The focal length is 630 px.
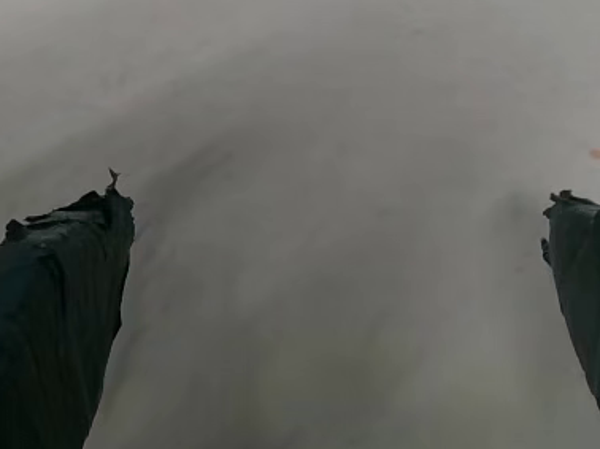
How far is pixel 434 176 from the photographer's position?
0.396ft

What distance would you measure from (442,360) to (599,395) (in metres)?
0.022

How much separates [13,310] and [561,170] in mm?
100

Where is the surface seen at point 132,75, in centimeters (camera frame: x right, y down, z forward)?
(-3.9, -3.5, 14.3)

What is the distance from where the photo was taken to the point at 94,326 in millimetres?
84

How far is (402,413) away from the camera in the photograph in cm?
9.3

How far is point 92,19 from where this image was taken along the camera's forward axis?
0.157 m

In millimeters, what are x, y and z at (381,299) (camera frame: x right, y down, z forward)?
(13, 12, 105)

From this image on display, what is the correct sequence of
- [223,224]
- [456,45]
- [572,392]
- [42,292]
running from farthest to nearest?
1. [456,45]
2. [223,224]
3. [572,392]
4. [42,292]

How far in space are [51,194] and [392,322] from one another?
7.0 centimetres

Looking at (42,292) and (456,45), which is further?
(456,45)

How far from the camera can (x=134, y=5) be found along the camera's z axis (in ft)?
0.525

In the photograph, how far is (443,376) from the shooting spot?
96 millimetres

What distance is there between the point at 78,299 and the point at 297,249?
0.043 m

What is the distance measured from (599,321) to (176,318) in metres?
0.062

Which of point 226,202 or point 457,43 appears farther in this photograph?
point 457,43

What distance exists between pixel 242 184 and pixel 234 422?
4.6 centimetres

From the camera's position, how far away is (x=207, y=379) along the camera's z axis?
0.096 m

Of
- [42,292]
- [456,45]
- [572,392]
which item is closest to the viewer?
[42,292]

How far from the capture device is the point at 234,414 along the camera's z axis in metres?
0.093

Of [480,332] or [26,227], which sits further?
[480,332]

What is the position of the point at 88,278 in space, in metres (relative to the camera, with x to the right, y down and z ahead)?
(-0.027, 0.007, 0.081)

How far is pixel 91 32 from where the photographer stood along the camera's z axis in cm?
15.3
